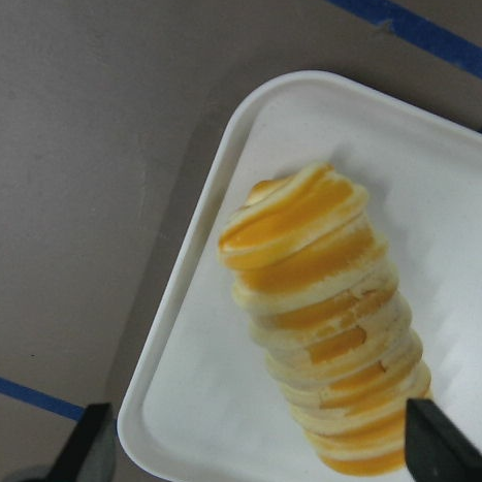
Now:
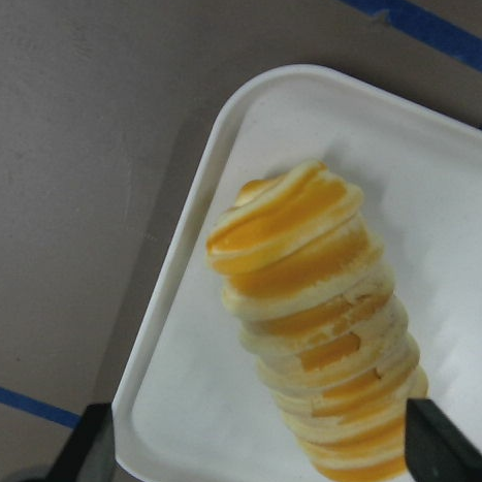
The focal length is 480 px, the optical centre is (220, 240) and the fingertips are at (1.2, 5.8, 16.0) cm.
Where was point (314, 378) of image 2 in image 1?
[322, 370]
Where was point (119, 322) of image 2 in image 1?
[131, 319]
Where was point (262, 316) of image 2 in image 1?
[272, 310]
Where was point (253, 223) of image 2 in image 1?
[263, 221]
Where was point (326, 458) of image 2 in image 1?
[333, 450]
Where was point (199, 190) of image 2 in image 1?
[211, 190]
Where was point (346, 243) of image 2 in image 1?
[352, 240]
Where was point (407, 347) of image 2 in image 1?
[410, 341]
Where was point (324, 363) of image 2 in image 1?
[331, 356]
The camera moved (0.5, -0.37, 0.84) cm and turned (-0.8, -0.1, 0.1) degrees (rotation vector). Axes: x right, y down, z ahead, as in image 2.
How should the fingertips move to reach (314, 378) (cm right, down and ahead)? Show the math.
Same point in image 1: (322, 370)
Lens distortion: small
With the camera's turn undone = (322, 370) rotated by (0.8, 0.1, -0.1) degrees = (323, 363)
Shift in y = 363 − 378 = -15 px
Pixels from centre = 363 − 240 = 123 px
Depth = (focal length × move down − pixels from centre × move ahead) ÷ shift = (480 × (-0.37) − 123 × 0.84) ÷ (-15) = (-177.6 − 103.32) ÷ (-15) = -280.92 ÷ (-15) = 18.7 cm
Right of the camera = (x − centre x) × depth ÷ focal length = (314 − 220) × 18.7 ÷ 480 = 3.7 cm
Down from the camera = (y − centre y) × depth ÷ focal length = (378 − 240) × 18.7 ÷ 480 = 5.4 cm
From the fingertips = (right, down, depth) − fingertips = (3.7, 5.4, 18.7) − (1.2, 5.8, 16.0) = (2.5, -0.4, 2.7) cm
Would closing now pinch that exact spot? no
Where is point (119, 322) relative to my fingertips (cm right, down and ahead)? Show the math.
Same point in image 1: (131, 319)
Lens distortion: small
With the camera's turn undone = (131, 319) rotated by (0.8, 0.1, -0.1) degrees = (132, 312)
Shift in x = 132 − 119 = 13 px
Pixels from centre = 132 − 220 = -88 px
Depth = (focal length × move right − pixels from centre × move ahead) ÷ shift = (480 × 0.5 − (-88) × 0.84) ÷ 13 = (240 − (-73.92)) ÷ 13 = 313.92 ÷ 13 = 24.1 cm
Right of the camera = (x − centre x) × depth ÷ focal length = (119 − 220) × 24.1 ÷ 480 = -5.1 cm
Down from the camera = (y − centre y) × depth ÷ focal length = (322 − 240) × 24.1 ÷ 480 = 4.1 cm
From the fingertips = (right, down, depth) − fingertips = (-5.1, 4.1, 24.1) − (1.2, 5.8, 16.0) = (-6.3, -1.7, 8.1) cm
Would closing now pinch that exact spot? no
